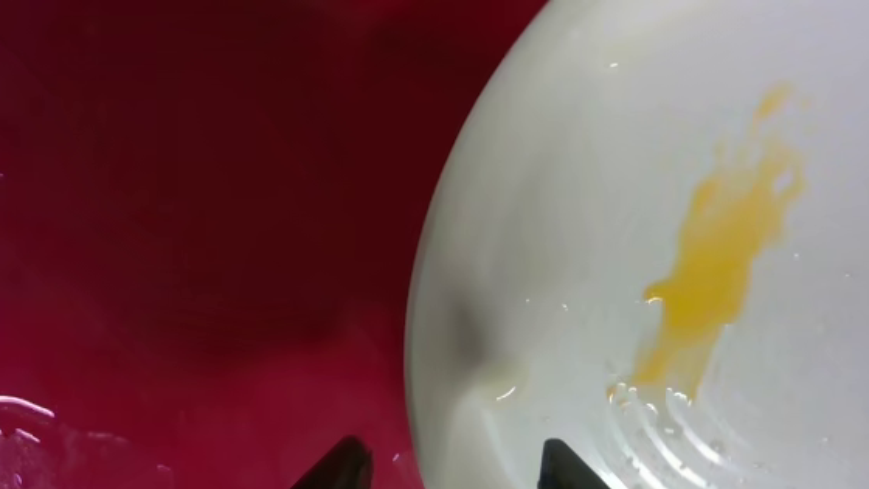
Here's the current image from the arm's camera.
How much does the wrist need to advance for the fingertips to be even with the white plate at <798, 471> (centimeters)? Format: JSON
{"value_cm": 2}
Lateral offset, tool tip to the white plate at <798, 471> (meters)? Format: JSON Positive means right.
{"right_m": 0.08}
